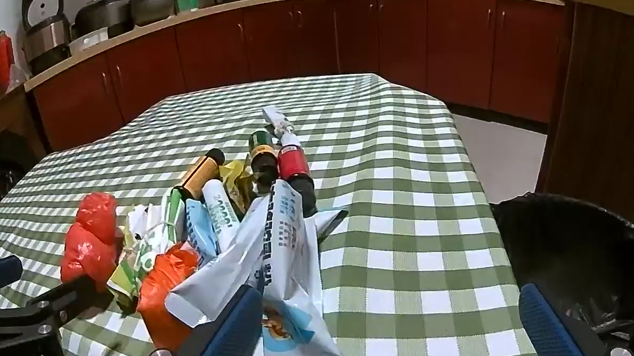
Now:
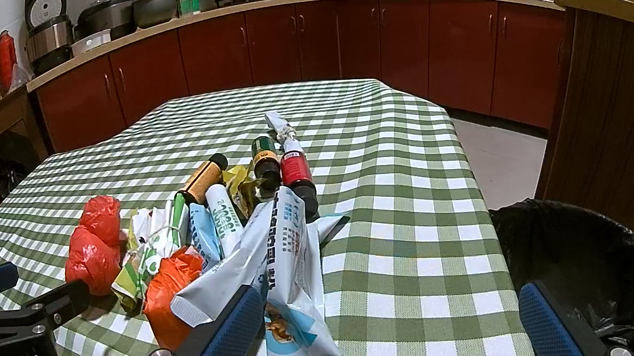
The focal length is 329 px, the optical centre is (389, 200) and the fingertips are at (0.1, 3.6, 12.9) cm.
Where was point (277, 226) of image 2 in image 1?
[273, 220]
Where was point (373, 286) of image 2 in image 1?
[372, 281]
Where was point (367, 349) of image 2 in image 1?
[367, 347]
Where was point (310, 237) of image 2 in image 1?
[307, 231]
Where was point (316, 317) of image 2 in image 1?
[314, 314]
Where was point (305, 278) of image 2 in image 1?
[302, 273]
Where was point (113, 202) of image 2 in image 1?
[108, 199]
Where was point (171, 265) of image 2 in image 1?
[166, 262]
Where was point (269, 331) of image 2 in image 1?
[266, 328]
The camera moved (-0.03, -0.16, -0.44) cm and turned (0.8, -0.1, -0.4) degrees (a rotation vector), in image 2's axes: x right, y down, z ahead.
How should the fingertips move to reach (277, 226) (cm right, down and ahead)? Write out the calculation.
Match in image 1: (273, 220)
Lens distortion: small
Corrected for the turn = (273, 220) rotated by (-0.8, 0.1, 0.4) degrees = (273, 224)
Disparity in x = 273 - 277 = -4 px, too small to triangulate
Depth ≈ 16.1 cm
Right of the camera ≈ -5.7 cm
Down from the camera ≈ 1.4 cm
Offset = (right, down, depth) - fingertips = (-5.7, 1.4, 16.1) - (0.1, 3.6, 12.9) = (-5.8, -2.2, 3.2) cm
Would closing now pinch that exact spot? no
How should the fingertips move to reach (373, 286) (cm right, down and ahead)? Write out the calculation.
Match in image 1: (372, 281)
Lens distortion: small
Corrected for the turn = (372, 281) rotated by (-0.8, 0.1, 0.4) degrees = (372, 286)
Disparity in x = 372 - 373 = -1 px, too small to triangulate
Depth ≈ 17.5 cm
Right of the camera = (x - centre x) × depth / focal length = (373 - 389) × 17.5 / 329 = -0.9 cm
Down from the camera = (y - centre y) × depth / focal length = (286 - 200) × 17.5 / 329 = 4.6 cm
Offset = (right, down, depth) - fingertips = (-0.9, 4.6, 17.5) - (0.1, 3.6, 12.9) = (-1.0, 1.0, 4.6) cm
Would closing now pinch that exact spot? no
